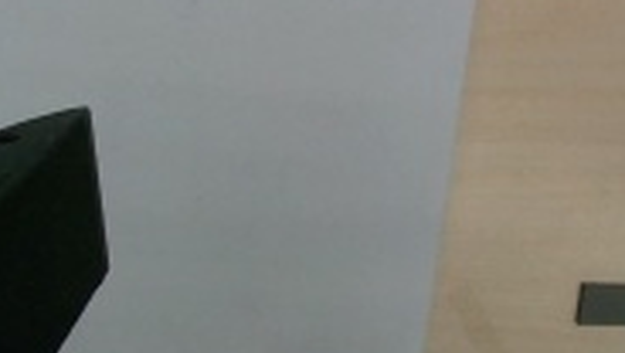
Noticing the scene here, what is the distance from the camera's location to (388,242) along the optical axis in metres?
0.370

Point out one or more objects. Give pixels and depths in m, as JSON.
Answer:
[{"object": "desk", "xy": [602, 25], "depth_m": 0.370}]

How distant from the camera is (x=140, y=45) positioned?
338mm

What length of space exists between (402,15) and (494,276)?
154 millimetres

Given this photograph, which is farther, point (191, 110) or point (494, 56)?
point (494, 56)

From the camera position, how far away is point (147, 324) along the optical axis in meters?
0.370

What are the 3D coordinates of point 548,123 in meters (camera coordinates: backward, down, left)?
(-0.382, -0.028, -0.125)

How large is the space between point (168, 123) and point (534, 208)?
19.6 centimetres

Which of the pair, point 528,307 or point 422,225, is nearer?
point 422,225

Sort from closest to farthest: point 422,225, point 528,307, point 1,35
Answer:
point 1,35, point 422,225, point 528,307

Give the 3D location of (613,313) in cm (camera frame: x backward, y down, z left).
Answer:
(-41.0, 7.7, -16.8)

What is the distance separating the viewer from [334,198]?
36.2 cm

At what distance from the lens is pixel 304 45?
1.127 feet

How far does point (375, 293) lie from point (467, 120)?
0.326ft

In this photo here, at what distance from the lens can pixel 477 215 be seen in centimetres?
39.2

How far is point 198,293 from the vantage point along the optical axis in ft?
1.208

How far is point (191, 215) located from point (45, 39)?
0.104m

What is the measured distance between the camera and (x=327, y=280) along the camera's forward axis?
0.372 m
